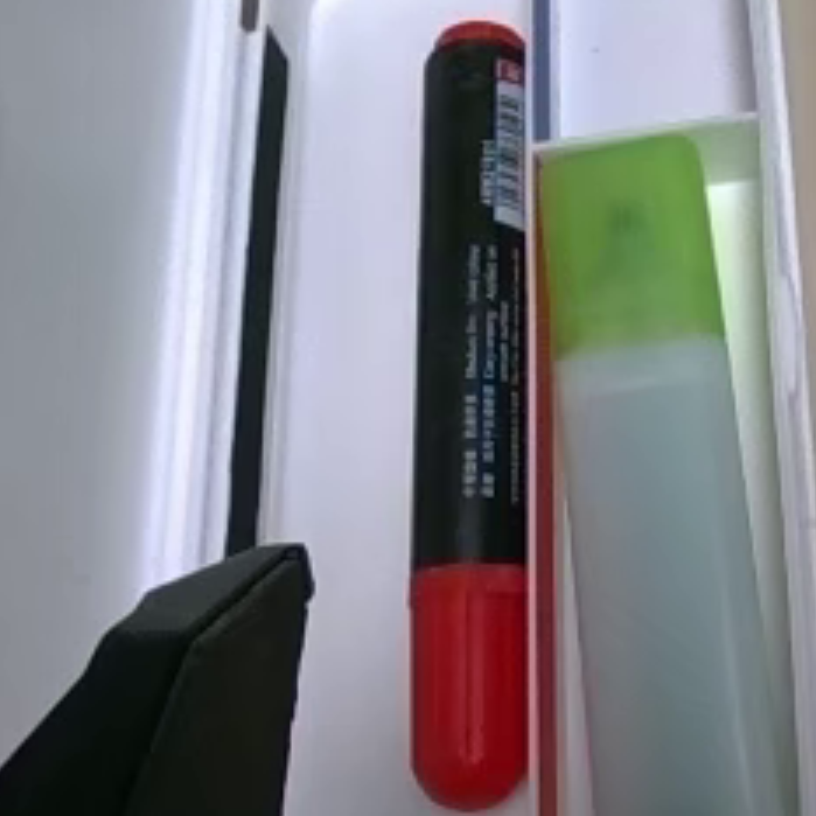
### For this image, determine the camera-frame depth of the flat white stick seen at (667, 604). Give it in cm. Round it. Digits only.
19

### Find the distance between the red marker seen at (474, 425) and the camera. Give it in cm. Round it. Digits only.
20

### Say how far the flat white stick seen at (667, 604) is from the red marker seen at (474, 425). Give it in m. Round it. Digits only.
0.04

